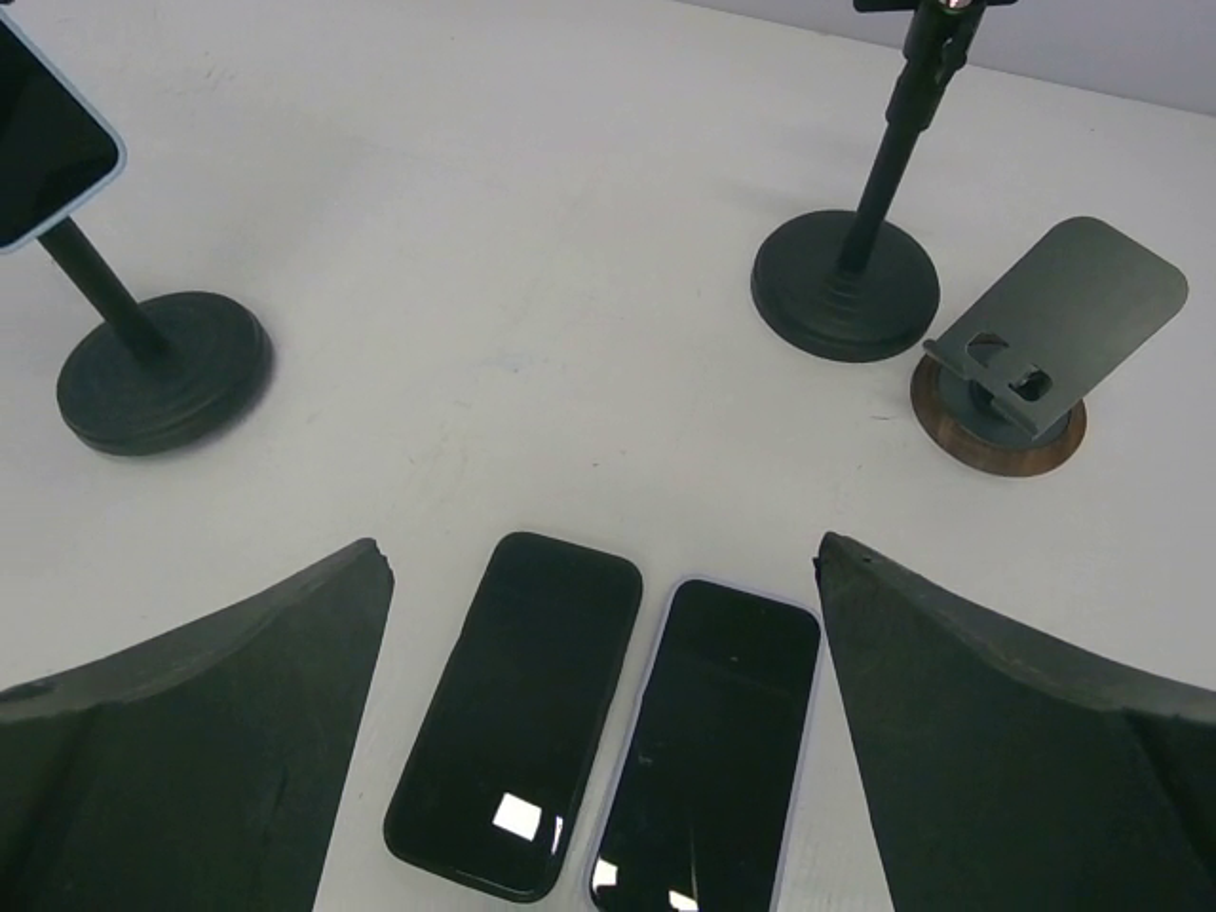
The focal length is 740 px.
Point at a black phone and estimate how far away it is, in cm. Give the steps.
Location: (487, 798)
Endpoints: (439, 687), (598, 740)
Apparent size = sqrt((598 - 439)^2 + (740 - 687)^2) = 168 px
Actual size ≈ 7.5 cm
Depth = focal length * actual size / apparent size = 740 * 7.5 / 168 = 33.0 cm
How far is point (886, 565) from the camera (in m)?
0.12
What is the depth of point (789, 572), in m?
0.36
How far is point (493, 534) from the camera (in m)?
0.38
